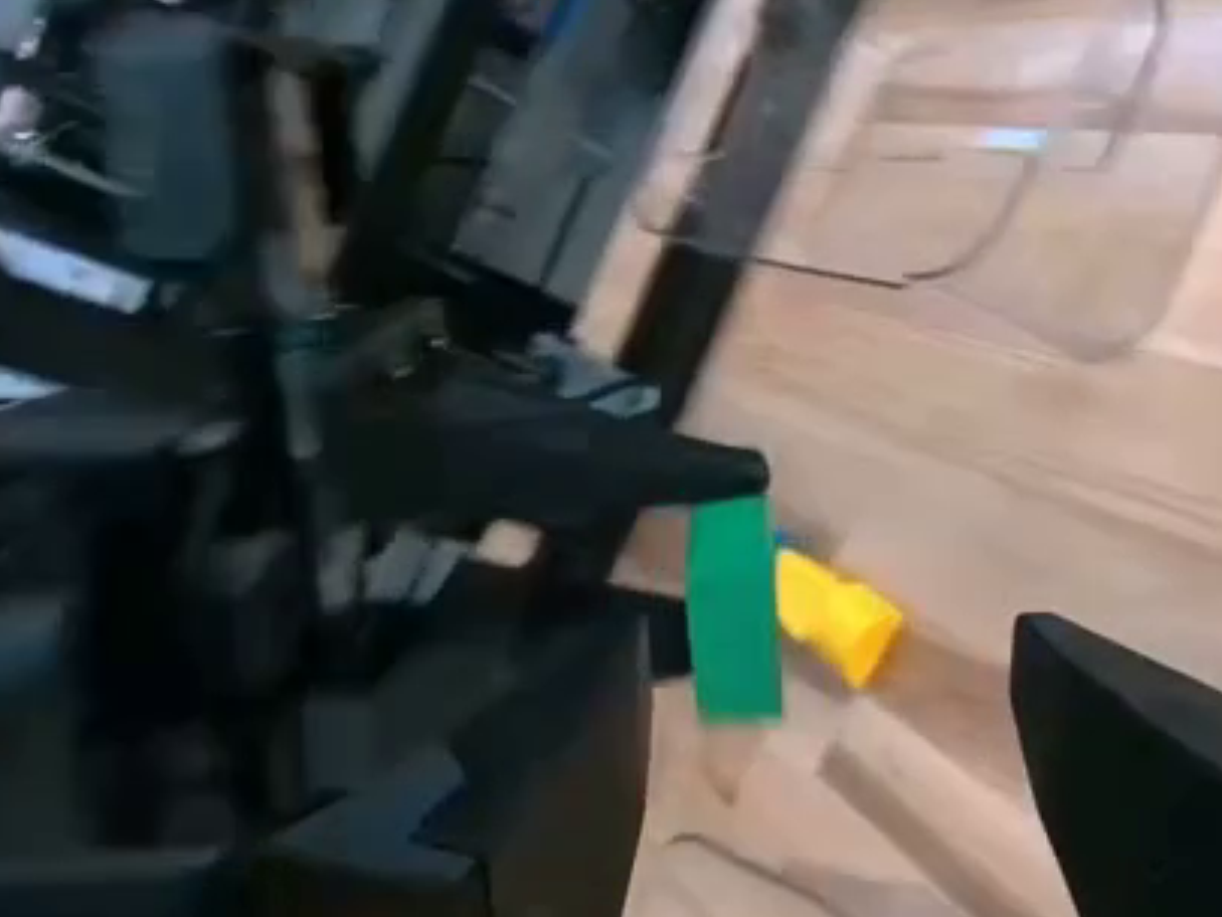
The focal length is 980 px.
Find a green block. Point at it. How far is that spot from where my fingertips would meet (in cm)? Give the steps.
Where the fingertips would meet: at (848, 653), depth ≈ 10.9 cm
Green block: at (728, 547), depth ≈ 18.1 cm
Ahead = object depth − fingertip depth = 18.1 − 10.9 = 7.2 cm
Right of the fingertips ≈ -1.5 cm
Down from the fingertips ≈ -0.7 cm
Distance = √(ahead² + right² + down²) = √(7.2² + (-1.5)² + (-0.7)²) = 7.4 cm
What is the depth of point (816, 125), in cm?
58.9
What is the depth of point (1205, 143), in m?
0.38
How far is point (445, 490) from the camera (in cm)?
17.2
